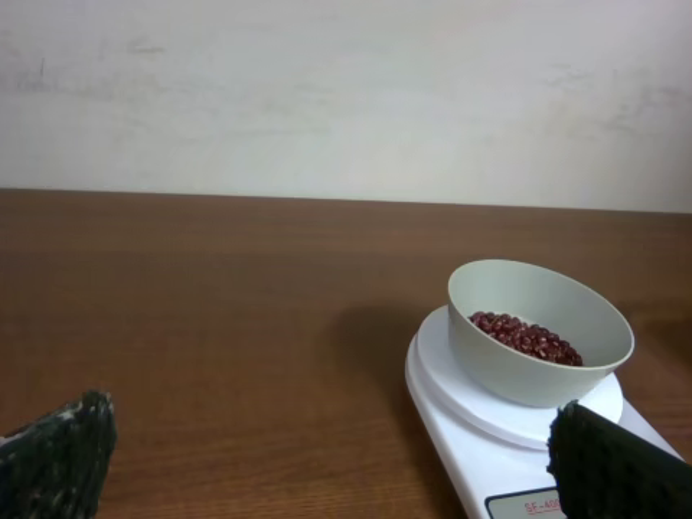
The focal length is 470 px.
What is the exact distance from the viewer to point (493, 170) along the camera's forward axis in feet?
2.256

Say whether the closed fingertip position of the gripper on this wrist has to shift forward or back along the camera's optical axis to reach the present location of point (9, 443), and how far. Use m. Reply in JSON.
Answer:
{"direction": "back", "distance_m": 0.027}

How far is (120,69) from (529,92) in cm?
51.8

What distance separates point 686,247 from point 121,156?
2.541ft

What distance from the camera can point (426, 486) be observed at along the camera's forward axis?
28.0 centimetres

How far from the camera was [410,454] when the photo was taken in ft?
0.980

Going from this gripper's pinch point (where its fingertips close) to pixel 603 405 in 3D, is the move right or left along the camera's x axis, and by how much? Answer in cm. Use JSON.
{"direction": "right", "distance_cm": 17.2}

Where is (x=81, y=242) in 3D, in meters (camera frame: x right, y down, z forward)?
(-0.267, -0.017, 0.466)

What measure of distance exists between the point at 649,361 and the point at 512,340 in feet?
0.600

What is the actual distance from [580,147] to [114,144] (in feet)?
2.116

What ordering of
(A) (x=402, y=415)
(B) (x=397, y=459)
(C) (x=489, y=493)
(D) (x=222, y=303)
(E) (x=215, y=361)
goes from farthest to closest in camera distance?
(D) (x=222, y=303) > (E) (x=215, y=361) > (A) (x=402, y=415) > (B) (x=397, y=459) > (C) (x=489, y=493)

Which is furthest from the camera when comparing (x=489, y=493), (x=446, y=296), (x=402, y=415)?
(x=446, y=296)

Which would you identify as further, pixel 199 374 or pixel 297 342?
pixel 297 342

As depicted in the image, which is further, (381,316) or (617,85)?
(617,85)

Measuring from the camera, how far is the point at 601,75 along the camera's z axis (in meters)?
0.648

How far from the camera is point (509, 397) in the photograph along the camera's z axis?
28.7 centimetres

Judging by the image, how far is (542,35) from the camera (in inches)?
23.72

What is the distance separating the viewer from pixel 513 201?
72.2 centimetres

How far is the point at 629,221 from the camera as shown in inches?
28.84

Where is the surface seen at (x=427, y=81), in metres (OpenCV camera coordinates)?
(0.104, -0.228, 0.600)

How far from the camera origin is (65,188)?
569mm

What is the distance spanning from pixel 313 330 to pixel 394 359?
71 millimetres

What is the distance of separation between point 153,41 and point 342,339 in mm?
391

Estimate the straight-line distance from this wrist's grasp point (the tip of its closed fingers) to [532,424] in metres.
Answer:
0.231

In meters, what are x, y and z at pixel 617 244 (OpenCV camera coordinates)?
(0.374, -0.021, 0.645)

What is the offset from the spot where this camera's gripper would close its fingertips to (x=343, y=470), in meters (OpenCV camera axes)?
(0.001, 0.094, 0.186)

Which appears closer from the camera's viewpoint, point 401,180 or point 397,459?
point 397,459
